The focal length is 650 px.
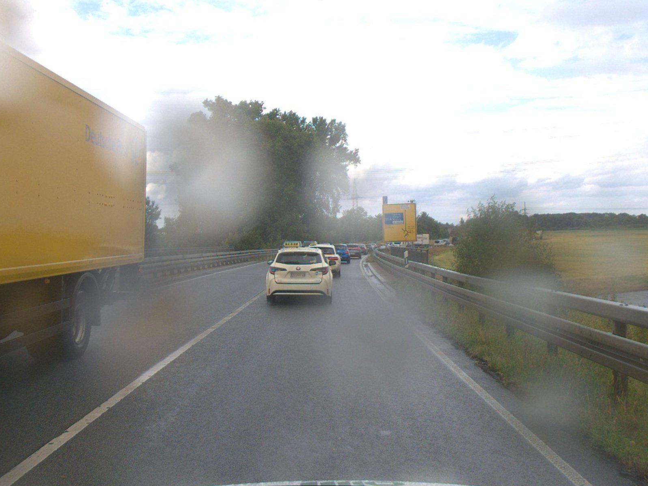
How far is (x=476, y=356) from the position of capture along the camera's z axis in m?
9.27

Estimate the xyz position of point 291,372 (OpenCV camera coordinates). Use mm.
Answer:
(-390, 1489, 7891)

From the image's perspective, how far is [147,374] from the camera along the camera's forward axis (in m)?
7.56

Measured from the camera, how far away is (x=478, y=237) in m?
20.4

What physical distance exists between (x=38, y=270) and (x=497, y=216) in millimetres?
15474

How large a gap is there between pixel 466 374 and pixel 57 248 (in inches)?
197

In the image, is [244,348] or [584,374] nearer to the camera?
[584,374]

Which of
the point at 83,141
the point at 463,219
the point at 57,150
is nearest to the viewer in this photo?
the point at 57,150

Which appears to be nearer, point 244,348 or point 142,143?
point 244,348

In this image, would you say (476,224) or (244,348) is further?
(476,224)

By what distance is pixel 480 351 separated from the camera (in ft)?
30.9

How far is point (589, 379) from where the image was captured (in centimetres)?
701

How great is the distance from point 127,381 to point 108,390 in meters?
0.54

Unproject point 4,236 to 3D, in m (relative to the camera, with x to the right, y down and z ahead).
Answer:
(-3.04, -0.06, 6.18)

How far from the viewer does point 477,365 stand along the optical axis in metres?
8.56

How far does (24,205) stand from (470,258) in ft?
51.6

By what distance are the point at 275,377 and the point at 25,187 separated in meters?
3.39

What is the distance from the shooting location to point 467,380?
25.3 feet

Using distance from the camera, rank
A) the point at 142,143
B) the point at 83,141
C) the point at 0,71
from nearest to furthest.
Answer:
the point at 0,71
the point at 83,141
the point at 142,143

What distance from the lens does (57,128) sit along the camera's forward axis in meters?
7.46

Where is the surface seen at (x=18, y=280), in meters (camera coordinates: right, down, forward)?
(-3.08, 0.36, 6.56)

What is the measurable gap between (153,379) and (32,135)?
2810mm

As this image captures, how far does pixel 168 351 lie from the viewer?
929 cm
